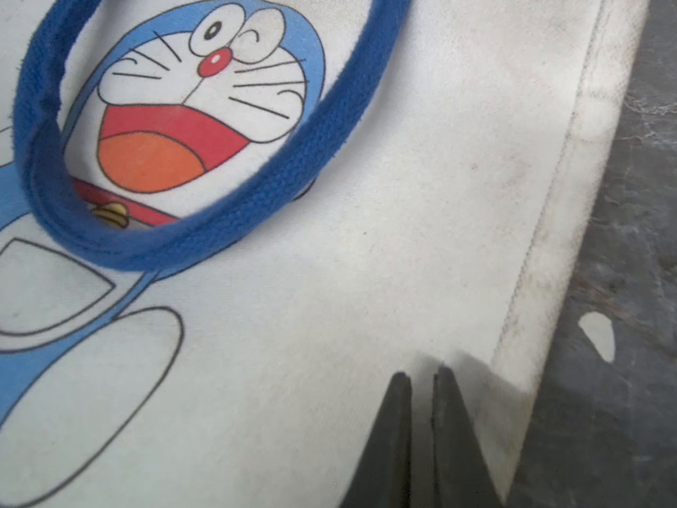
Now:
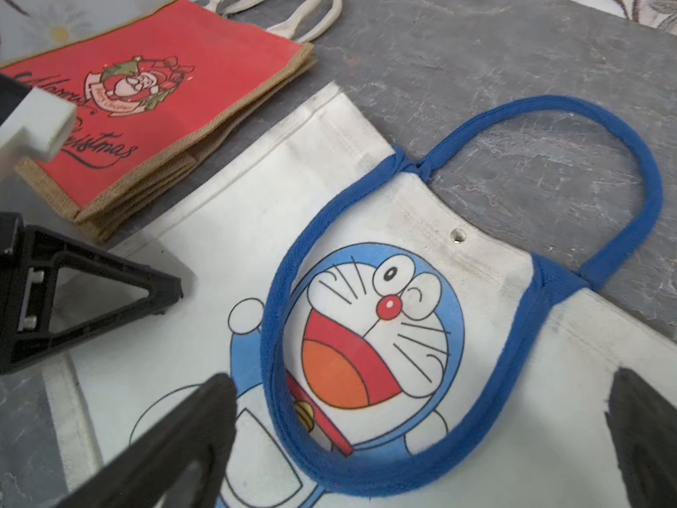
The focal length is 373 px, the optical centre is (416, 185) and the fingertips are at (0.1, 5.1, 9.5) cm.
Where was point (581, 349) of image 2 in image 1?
out of view
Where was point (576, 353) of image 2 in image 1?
out of view
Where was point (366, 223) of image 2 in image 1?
out of view
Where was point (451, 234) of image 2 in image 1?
out of view
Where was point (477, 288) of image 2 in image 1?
out of view
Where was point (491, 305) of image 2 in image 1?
[351, 3]
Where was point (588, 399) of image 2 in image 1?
[486, 42]
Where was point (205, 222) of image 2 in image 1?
out of view
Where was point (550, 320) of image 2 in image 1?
out of view
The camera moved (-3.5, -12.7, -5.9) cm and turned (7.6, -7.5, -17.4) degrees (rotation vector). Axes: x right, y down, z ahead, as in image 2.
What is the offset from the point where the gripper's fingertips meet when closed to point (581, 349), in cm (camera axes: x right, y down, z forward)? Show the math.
Match in image 1: out of view, so can't triangulate
Depth ≈ 21.3 cm
Right of the camera ≈ 9.4 cm
Down from the camera ≈ 8.8 cm
Offset = (right, down, depth) - fingertips = (9.4, 8.8, 21.3) - (0.1, 5.1, 9.5) = (9.3, 3.7, 11.8) cm
Between the fingers? no
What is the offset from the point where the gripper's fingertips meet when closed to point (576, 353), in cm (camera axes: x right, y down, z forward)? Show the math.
Match in image 1: out of view, so can't triangulate
Depth ≈ 21.3 cm
Right of the camera ≈ 9.1 cm
Down from the camera ≈ 9.0 cm
Offset = (right, down, depth) - fingertips = (9.1, 9.0, 21.3) - (0.1, 5.1, 9.5) = (9.0, 3.9, 11.8) cm
Between the fingers? no
